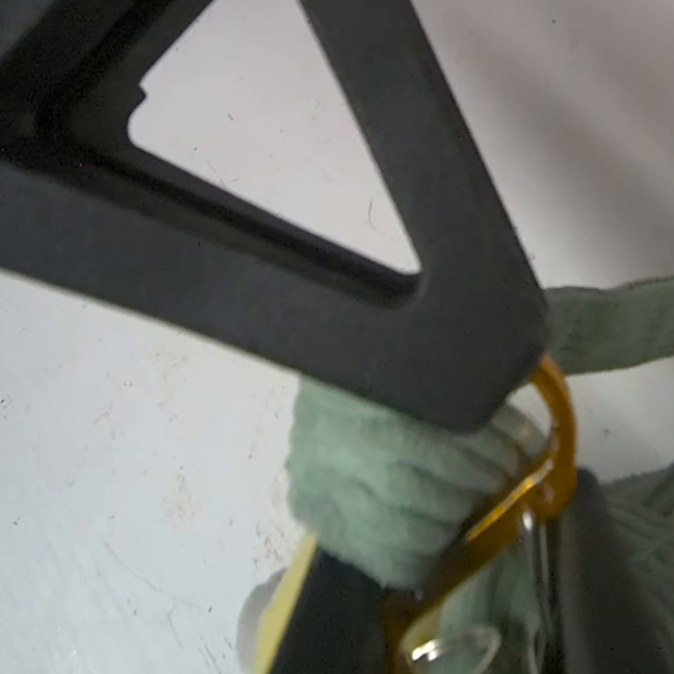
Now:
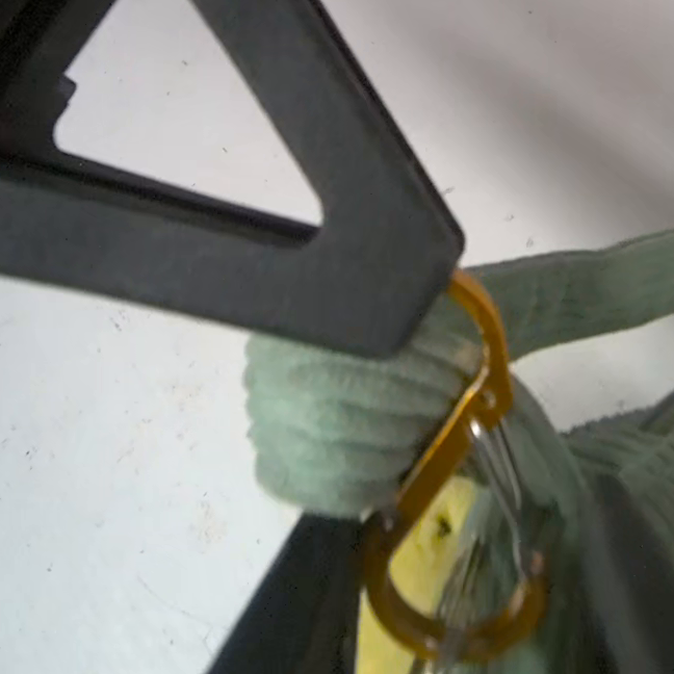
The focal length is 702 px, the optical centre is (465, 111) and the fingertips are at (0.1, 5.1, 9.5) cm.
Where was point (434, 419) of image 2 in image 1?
[488, 496]
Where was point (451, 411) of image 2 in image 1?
[507, 493]
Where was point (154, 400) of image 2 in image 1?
[137, 365]
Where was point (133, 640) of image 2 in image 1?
[96, 605]
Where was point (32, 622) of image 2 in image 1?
out of view
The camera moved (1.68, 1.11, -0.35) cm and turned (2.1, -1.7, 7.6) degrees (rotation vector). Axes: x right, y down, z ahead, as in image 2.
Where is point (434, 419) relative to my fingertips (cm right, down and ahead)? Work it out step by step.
Match in image 1: (488, 496)
Lens distortion: small
Corrected for the turn = (488, 496) rotated by (-2.1, 1.7, -7.6) degrees = (563, 523)
Parallax in x = 563 - 434 = 129 px
Pixels from centre = 563 - 465 = 98 px
Depth = (focal length * move right - pixels from centre * move ahead) / parallax = (702 * 1.68 - 98 * (-0.35)) / 129 = (1179.36 - (-34.3)) / 129 = 1213.66 / 129 = 9.4 cm
Right of the camera: about -0.4 cm
Down from the camera: about 3.9 cm
From the fingertips = (right, down, depth) - fingertips = (-0.4, 3.9, 9.4) - (0.1, 5.1, 9.5) = (-0.5, -1.2, -0.1) cm
If I closed now, would that point be between the fingertips? maybe
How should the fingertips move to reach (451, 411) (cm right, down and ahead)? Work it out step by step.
Match in image 1: (507, 493)
Lens distortion: small
Corrected for the turn = (507, 493) rotated by (-2.1, 1.7, -7.6) degrees = (582, 518)
Parallax in x = 582 - 451 = 131 px
Pixels from centre = 582 - 465 = 117 px
Depth = (focal length * move right - pixels from centre * move ahead) / parallax = (702 * 1.68 - 117 * (-0.35)) / 131 = (1179.36 - (-40.95)) / 131 = 1220.31 / 131 = 9.3 cm
Right of the camera: about -0.2 cm
Down from the camera: about 3.7 cm
From the fingertips = (right, down, depth) - fingertips = (-0.2, 3.7, 9.3) - (0.1, 5.1, 9.5) = (-0.3, -1.4, -0.2) cm
If I closed now, would that point be between the fingertips? maybe
